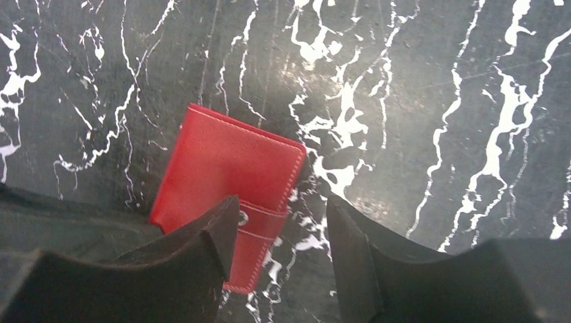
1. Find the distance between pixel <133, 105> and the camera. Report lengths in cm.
Roughly 19.0 cm
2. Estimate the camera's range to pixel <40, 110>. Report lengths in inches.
Roughly 7.6 in
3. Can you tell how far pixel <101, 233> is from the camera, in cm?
Roughly 15.4 cm
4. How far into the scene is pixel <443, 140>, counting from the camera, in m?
Roughly 0.187 m
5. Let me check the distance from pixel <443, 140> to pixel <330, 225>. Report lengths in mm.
Roughly 105 mm
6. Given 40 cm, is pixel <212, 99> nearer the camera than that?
Yes
